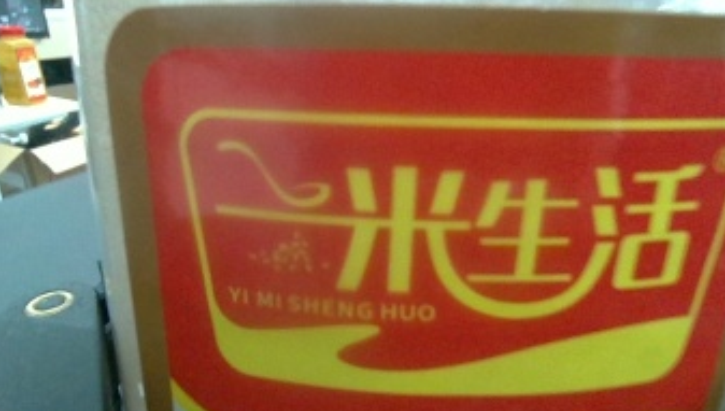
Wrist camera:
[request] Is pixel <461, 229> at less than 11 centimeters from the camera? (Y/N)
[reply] Y.
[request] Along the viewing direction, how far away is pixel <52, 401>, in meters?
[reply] Roughly 0.060 meters.
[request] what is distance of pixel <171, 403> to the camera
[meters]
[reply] Roughly 0.063 meters.
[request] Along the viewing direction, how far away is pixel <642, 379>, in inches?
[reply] Roughly 2.4 inches.
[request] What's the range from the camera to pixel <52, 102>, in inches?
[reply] Roughly 50.3 inches.
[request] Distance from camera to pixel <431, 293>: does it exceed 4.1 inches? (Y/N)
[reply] N.
